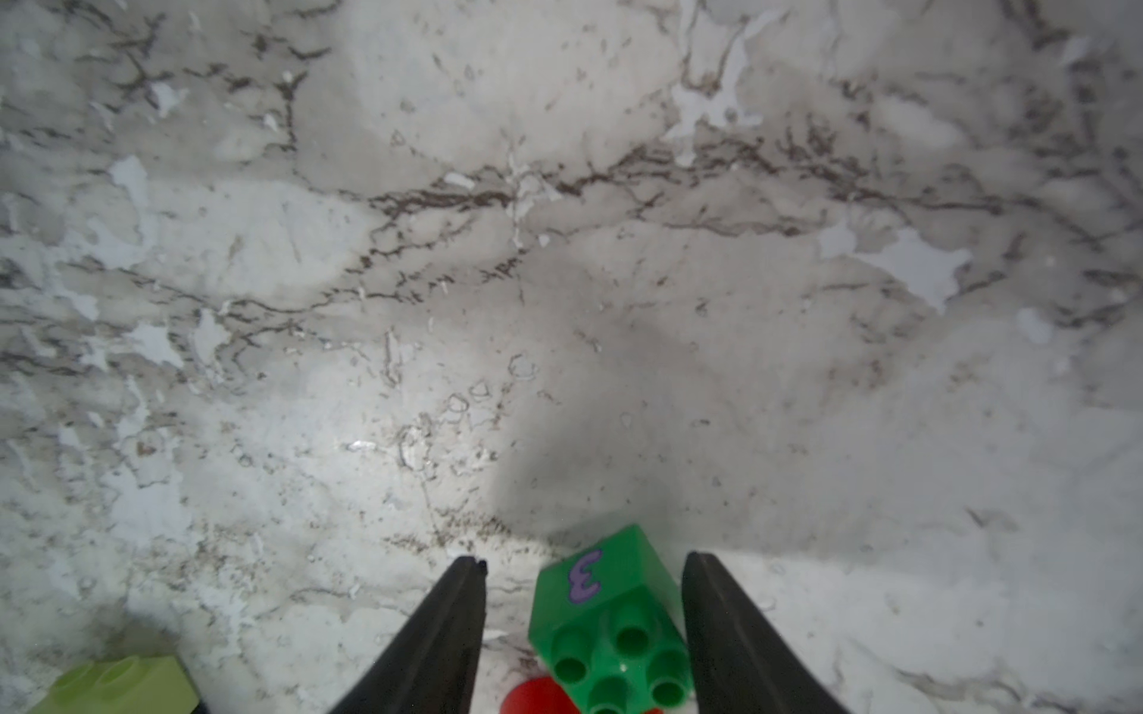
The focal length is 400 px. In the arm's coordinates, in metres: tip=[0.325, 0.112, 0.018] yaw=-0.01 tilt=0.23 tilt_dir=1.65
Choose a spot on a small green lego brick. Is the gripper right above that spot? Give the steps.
Small green lego brick: at (608, 611)
Spot straight below the gripper: (576, 582)
Offset right in the image ≈ 0.007 m
Offset up in the image ≈ 0.003 m
Image right, in the arm's axes = (cos(yaw), sin(yaw)) = (cos(-0.01), sin(-0.01)) = (1.000, -0.010)
Image up, in the arm's axes = (-sin(yaw), cos(yaw)) = (0.010, 1.000)
Move = offset right × image right + offset up × image up = 0.007 × (1.000, -0.010) + 0.003 × (0.010, 1.000) = (0.007, 0.003) m
Goal = tip + move = (0.325, 0.112) + (0.007, 0.003) = (0.332, 0.115) m
Distance to move = √(0.007² + 0.003²) = 0.008 m
Lined up (within 0.02 m)? 0.008 < 0.02, so yes
